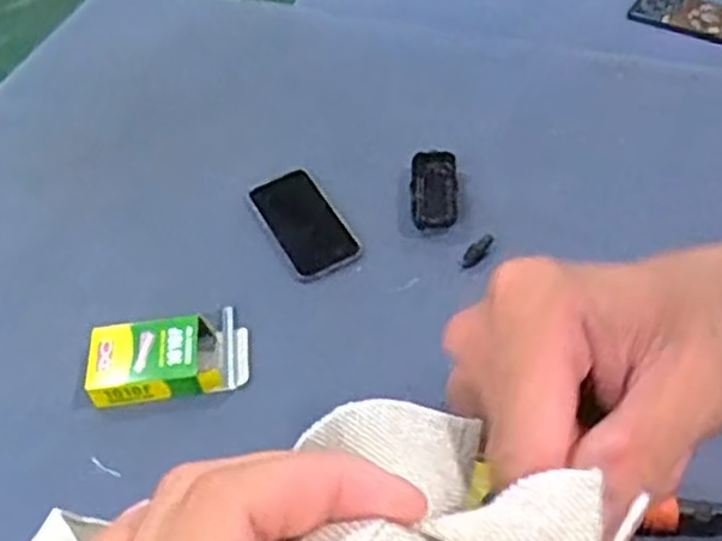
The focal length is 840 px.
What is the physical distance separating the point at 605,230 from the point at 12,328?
32.26 inches

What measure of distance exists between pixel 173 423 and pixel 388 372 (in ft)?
0.710

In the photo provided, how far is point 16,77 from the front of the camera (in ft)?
3.641

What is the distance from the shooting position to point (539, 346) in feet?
0.661

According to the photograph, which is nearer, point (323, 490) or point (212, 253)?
point (323, 490)

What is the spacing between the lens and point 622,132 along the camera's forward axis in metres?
1.114

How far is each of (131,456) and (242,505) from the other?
676 mm

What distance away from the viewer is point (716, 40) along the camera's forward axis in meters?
1.141

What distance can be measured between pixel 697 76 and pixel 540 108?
192mm

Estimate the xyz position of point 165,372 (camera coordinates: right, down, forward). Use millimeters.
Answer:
(-190, 100, 808)

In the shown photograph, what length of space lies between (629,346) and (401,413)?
2.43 inches

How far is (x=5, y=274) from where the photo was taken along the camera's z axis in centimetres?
90.8

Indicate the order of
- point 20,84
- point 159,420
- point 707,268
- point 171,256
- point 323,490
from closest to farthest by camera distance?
1. point 323,490
2. point 707,268
3. point 159,420
4. point 171,256
5. point 20,84

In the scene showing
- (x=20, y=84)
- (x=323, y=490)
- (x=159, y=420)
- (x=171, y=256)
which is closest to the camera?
(x=323, y=490)

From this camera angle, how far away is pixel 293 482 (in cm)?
16.0

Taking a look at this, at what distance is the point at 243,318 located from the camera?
2.898ft

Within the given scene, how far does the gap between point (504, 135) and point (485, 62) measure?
108 mm

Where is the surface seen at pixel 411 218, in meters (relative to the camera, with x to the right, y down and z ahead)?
(0.056, -0.058, 0.941)

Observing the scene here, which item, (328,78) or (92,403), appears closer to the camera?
(92,403)

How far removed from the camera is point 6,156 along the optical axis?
3.172ft

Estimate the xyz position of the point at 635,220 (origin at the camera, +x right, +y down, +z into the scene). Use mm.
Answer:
(396, -72, 1221)

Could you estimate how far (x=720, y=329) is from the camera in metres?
0.229
